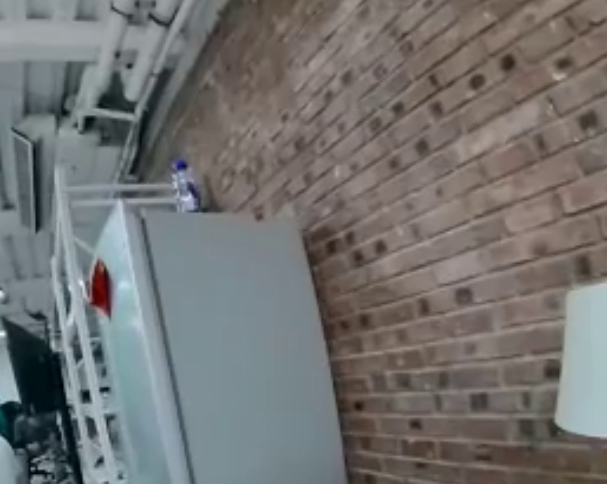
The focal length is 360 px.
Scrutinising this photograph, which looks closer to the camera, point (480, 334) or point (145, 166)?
point (480, 334)

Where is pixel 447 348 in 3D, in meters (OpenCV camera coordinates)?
(0.341, 0.223, 0.835)

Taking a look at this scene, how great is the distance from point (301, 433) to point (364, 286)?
1.403 feet

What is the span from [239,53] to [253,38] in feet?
0.323

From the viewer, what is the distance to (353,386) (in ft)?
3.360

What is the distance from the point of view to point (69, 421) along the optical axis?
6.724 ft

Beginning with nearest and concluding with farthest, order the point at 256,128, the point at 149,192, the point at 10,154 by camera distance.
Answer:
the point at 256,128 < the point at 149,192 < the point at 10,154

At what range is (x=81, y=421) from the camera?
157.9cm

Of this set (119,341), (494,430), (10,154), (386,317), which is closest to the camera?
(494,430)

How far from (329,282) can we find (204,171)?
0.882 m

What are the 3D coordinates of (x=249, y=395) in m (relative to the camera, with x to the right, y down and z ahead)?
(-0.115, 0.360, 0.801)

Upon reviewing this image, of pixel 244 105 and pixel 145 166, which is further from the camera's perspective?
pixel 145 166

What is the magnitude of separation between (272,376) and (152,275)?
1.291 feet

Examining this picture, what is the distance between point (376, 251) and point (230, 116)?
0.867 meters

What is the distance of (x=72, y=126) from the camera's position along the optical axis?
1.840 m

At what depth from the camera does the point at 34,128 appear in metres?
1.757

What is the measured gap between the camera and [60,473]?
2.405 meters

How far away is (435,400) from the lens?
837 millimetres

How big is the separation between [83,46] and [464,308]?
1.840 meters

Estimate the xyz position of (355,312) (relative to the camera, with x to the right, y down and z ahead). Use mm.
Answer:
(150, 191, 1039)

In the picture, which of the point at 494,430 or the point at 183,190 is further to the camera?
the point at 183,190

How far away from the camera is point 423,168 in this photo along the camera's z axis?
907 mm

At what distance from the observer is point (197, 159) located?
172.1 centimetres
